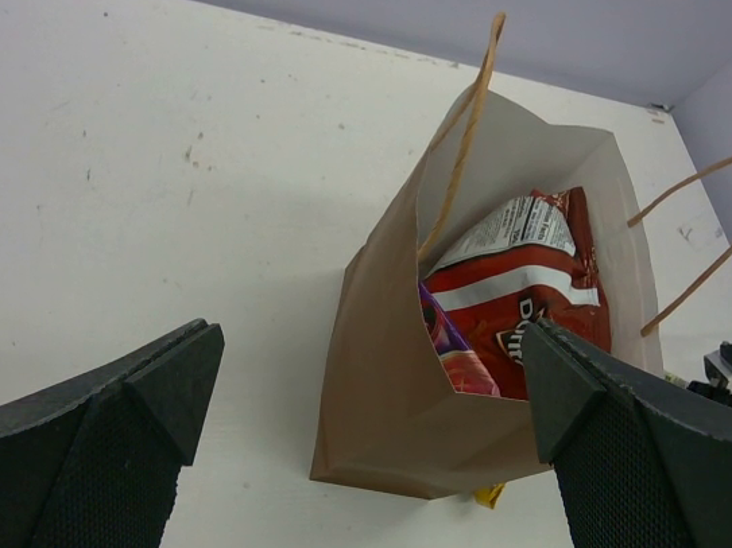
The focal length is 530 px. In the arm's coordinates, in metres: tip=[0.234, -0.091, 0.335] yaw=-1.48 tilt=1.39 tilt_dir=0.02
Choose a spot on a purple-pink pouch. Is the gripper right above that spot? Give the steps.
Purple-pink pouch: pixel (456, 353)
Spot straight below the gripper: (229, 500)
Offset right in the image ≈ 0.102 m
Offset up in the image ≈ 0.065 m
Image right, in the arm's axes = (cos(yaw), sin(yaw)) = (cos(-1.48), sin(-1.48)) = (0.091, -0.996)
Image up, in the arm's axes = (-sin(yaw), cos(yaw)) = (0.996, 0.091)
Move = offset right × image right + offset up × image up = 0.102 × (0.091, -0.996) + 0.065 × (0.996, 0.091) = (0.074, -0.096) m
Target = tip + move = (0.234, -0.091) + (0.074, -0.096) = (0.308, -0.187) m
Distance to move = √(0.074² + (-0.096)²) = 0.121 m
Lined up (within 0.02 m)? 0.121 ≥ 0.02, so no
